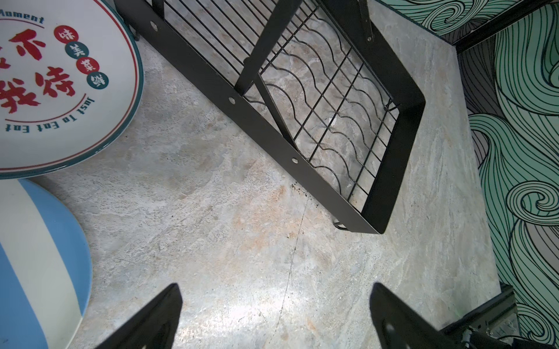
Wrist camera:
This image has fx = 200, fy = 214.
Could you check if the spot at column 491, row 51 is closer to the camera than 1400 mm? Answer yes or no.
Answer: Yes
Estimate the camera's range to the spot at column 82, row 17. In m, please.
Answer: 0.205
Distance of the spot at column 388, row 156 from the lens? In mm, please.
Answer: 350
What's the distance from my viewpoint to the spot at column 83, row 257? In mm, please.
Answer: 180
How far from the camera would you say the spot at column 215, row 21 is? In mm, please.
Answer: 274
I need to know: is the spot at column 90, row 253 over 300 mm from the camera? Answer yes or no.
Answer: No
